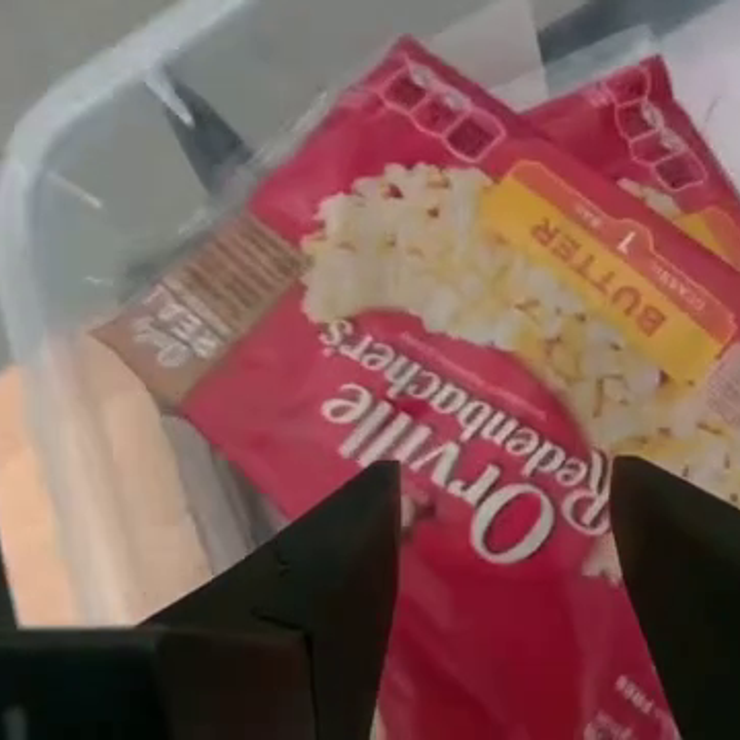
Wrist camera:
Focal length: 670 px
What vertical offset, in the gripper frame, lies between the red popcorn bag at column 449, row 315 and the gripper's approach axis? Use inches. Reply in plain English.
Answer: Looks like 0.6 inches up.
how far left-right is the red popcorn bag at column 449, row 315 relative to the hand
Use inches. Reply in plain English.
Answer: 0.4 inches to the left, roughly.
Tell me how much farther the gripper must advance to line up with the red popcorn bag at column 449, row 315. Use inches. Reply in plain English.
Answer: Still 2.2 inches.
